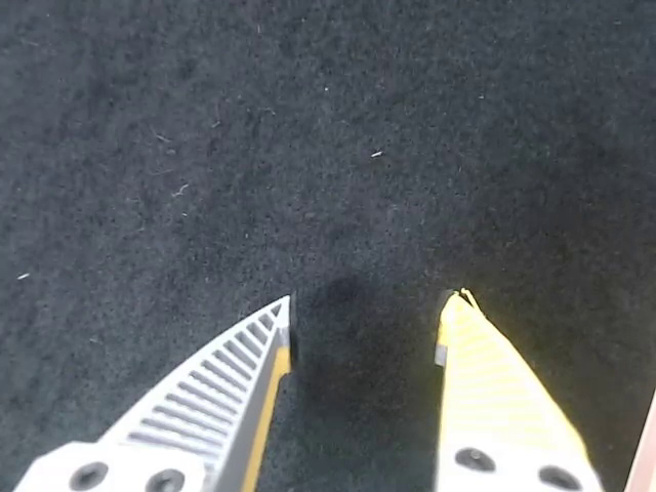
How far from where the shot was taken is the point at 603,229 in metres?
0.152

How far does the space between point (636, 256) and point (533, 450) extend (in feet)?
0.349

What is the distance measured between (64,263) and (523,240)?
14.3 centimetres

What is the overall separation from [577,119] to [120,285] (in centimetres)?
15.6

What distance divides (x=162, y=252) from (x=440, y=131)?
96mm

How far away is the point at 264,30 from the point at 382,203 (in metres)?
0.068

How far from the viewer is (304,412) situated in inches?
5.59

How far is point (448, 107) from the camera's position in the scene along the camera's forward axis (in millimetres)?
153

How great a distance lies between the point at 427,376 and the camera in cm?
14.5

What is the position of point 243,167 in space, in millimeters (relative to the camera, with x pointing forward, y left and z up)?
(147, 23, 23)

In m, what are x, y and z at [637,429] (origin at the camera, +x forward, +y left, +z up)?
(0.147, -0.101, -0.060)

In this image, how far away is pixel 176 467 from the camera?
71 mm

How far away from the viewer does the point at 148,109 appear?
0.147m

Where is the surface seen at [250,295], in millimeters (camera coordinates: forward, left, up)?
(144, 21, -17)

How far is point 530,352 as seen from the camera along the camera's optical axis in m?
0.147

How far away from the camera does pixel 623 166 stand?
0.505 feet

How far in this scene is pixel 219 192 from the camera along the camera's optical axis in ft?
0.480

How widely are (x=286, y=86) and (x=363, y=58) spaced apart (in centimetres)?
2.7
